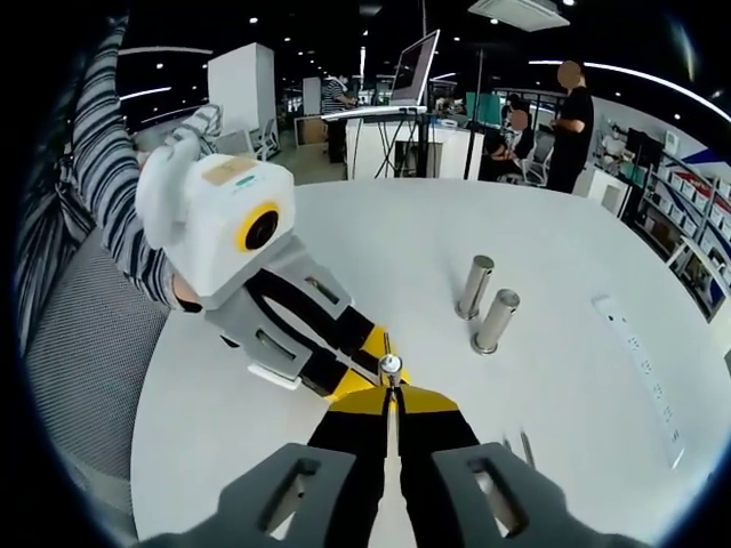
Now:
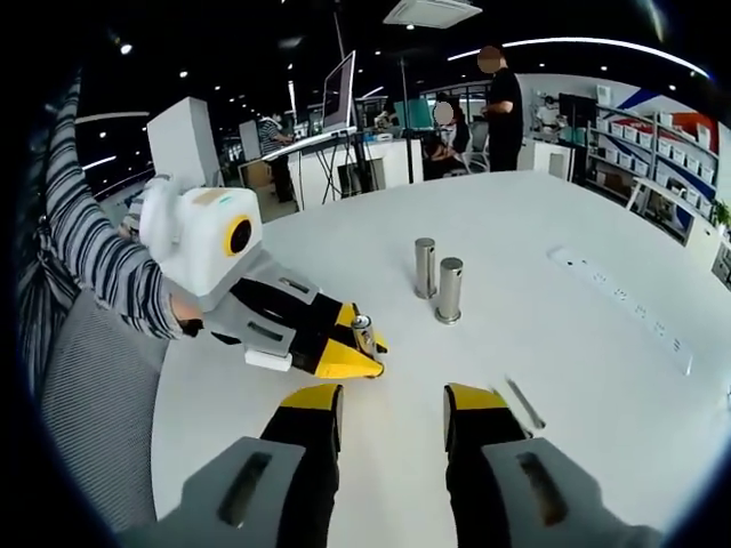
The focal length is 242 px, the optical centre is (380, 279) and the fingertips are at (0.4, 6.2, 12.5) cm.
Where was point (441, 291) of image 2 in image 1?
[487, 320]
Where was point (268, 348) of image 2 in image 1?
[276, 367]
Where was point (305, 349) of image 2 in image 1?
[318, 378]
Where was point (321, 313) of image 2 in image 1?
[347, 332]
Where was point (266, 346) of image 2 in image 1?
[273, 364]
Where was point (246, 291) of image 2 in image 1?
[262, 288]
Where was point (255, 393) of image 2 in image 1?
[255, 397]
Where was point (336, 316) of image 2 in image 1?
[363, 340]
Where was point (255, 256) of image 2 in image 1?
[282, 245]
